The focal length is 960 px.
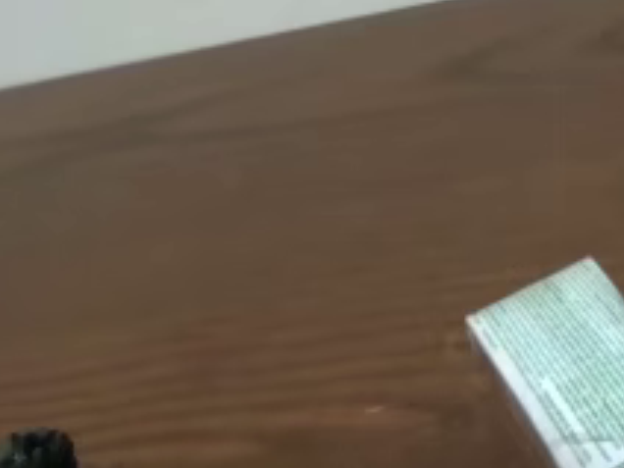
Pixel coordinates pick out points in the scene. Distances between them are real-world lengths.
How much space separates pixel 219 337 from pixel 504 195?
5.25 inches

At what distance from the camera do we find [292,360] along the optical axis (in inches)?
14.84

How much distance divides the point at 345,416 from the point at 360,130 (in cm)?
19.7

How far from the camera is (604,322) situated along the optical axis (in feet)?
0.97

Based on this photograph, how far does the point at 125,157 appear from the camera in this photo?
55.7cm

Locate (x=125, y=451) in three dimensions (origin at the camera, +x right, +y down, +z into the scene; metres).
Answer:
(-0.063, 0.076, 0.369)

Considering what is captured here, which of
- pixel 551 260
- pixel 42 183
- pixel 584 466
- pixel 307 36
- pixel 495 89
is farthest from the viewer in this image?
pixel 307 36

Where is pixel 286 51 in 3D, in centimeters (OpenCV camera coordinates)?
(-1.4, -11.5, 61.0)

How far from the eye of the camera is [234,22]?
0.64 metres

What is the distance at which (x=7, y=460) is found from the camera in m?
0.09

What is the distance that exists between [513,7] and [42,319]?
31.4cm

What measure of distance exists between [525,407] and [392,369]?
0.266 ft

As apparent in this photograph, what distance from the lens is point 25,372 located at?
0.42 metres

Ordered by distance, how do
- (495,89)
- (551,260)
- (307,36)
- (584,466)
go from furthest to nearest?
(307,36)
(495,89)
(551,260)
(584,466)

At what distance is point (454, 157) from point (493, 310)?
0.15 m

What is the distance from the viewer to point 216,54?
0.64 m

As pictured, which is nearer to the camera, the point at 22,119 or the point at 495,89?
the point at 495,89

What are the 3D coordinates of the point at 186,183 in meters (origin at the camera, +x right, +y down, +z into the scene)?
(-0.061, -0.027, 0.512)

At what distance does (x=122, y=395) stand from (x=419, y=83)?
231mm

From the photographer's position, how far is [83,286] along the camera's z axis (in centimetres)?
46.5

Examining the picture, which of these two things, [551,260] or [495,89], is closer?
[551,260]

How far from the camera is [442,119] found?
1.595 ft
